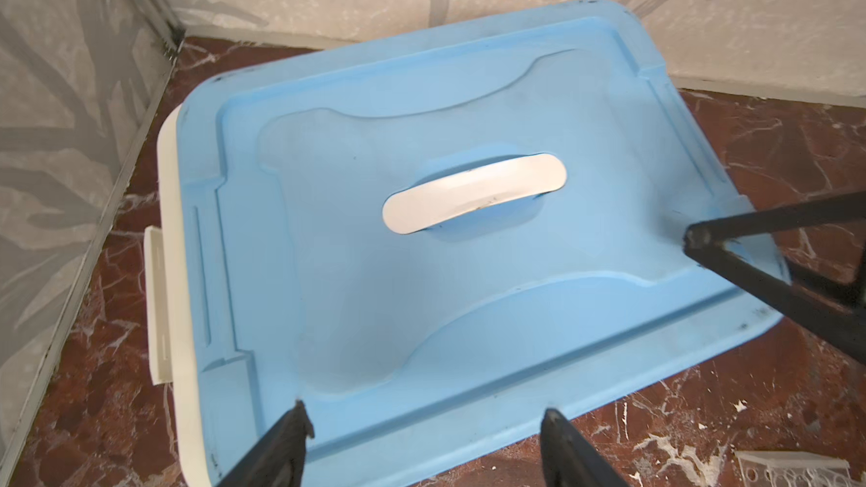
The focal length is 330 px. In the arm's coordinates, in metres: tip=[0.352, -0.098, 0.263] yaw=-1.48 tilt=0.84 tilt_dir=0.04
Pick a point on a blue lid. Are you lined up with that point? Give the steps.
Blue lid: pixel (548, 301)
Going straight down, the gripper lands at: (408, 409)
Error right in the image ≈ 0.077 m
Error up in the image ≈ 0.051 m
Image right, in the arm's axes = (cos(yaw), sin(yaw)) = (cos(-1.48), sin(-1.48)) = (0.091, -0.996)
Image up, in the arm's axes = (-sin(yaw), cos(yaw)) = (0.996, 0.091)
Move = error right · image right + error up · image up = 0.077 · (0.091, -0.996) + 0.051 · (0.996, 0.091) = (0.058, -0.072) m
New position = tip + move = (0.352, -0.098) + (0.058, -0.072) = (0.410, -0.170) m
Distance to move = √(0.058² + (-0.072)²) = 0.092 m
Lined up (within 0.02 m)? 0.092 ≥ 0.02, so no
